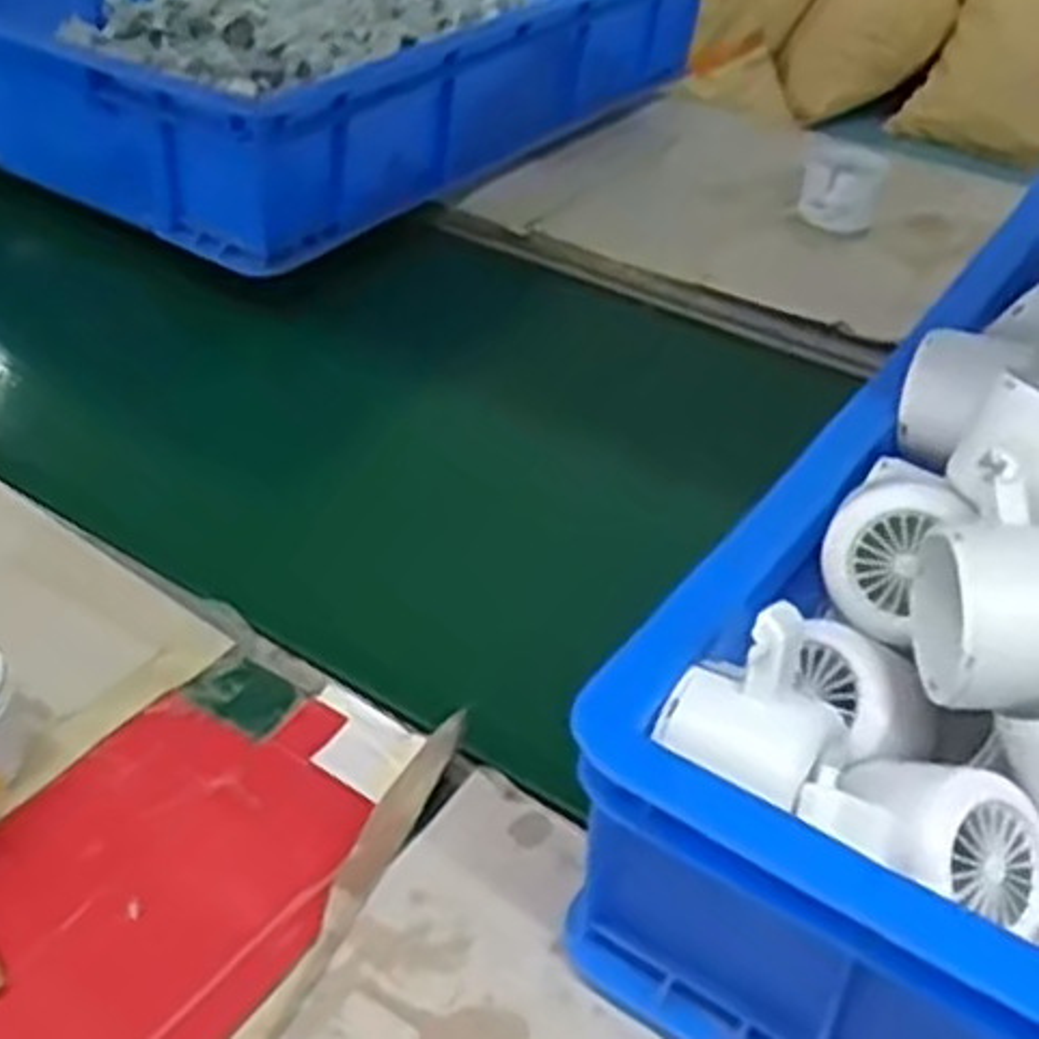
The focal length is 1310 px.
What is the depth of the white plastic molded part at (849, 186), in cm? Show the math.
Endpoints: (852, 143), (827, 233)
Real size: about 6.7 cm
Size in pixels = sqrt((852 - 827)^2 + (233 - 143)^2) = 93 px
Distance = focal length * real size / size in pixels = 1310 * 6.7 / 93 = 94.4 cm
